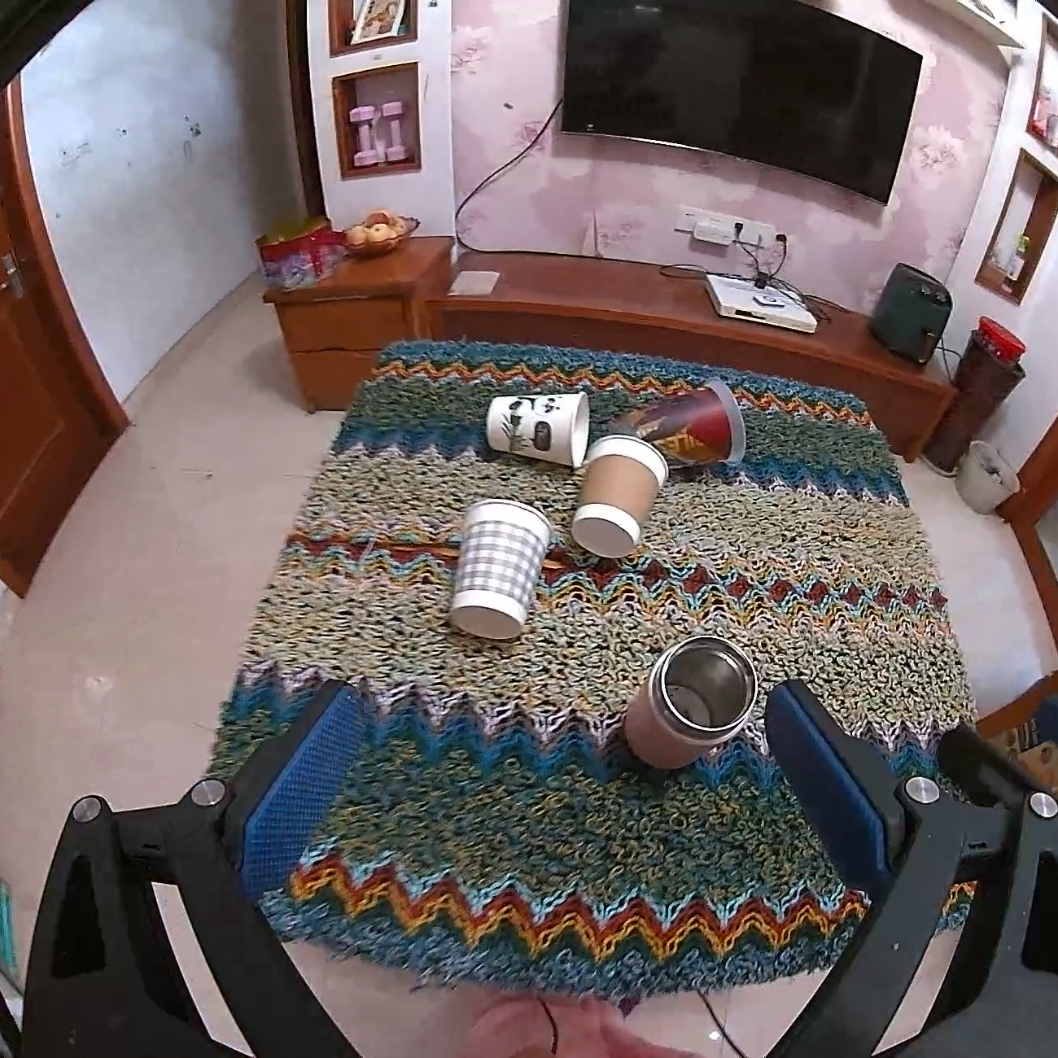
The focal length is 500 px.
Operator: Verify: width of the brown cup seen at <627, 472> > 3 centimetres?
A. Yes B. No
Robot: A
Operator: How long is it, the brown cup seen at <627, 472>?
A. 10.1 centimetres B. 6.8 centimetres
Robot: A
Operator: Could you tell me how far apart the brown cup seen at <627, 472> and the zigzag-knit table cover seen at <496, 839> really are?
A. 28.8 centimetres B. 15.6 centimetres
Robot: A
